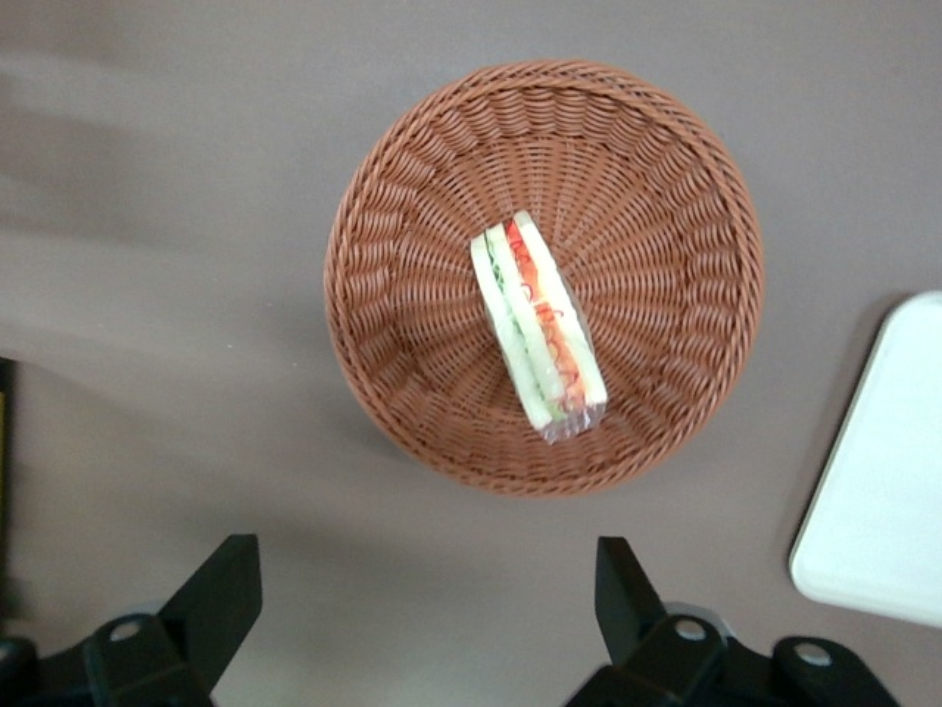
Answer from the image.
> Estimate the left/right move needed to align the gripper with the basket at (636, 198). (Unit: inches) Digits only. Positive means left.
-5.1
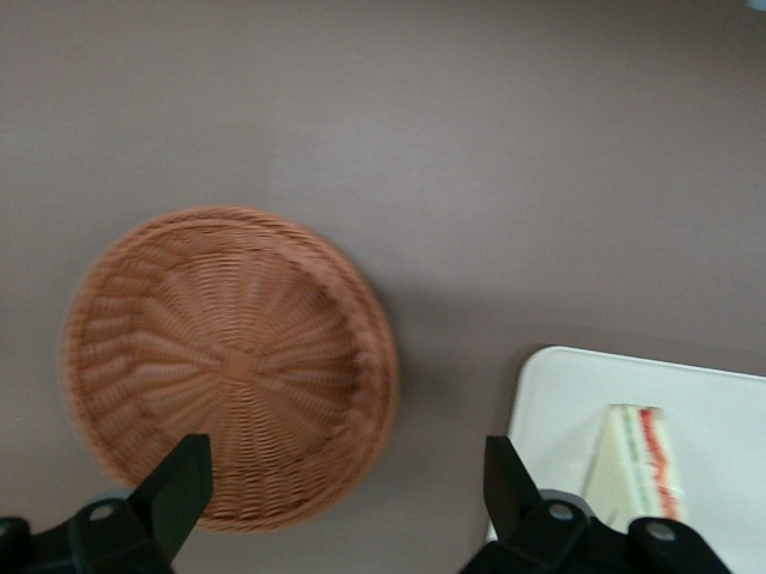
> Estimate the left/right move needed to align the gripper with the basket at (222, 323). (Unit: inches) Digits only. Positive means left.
5.5
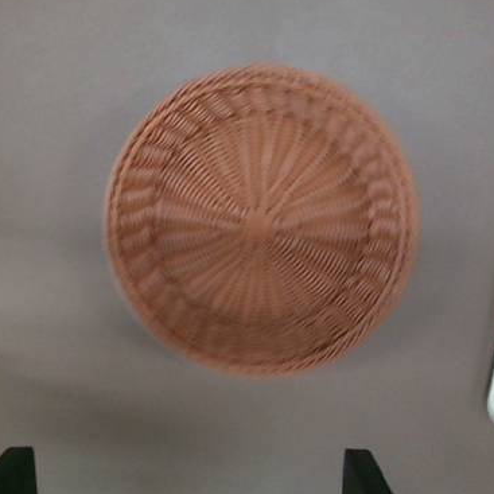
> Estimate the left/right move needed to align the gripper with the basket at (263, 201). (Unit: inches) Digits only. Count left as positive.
-1.8
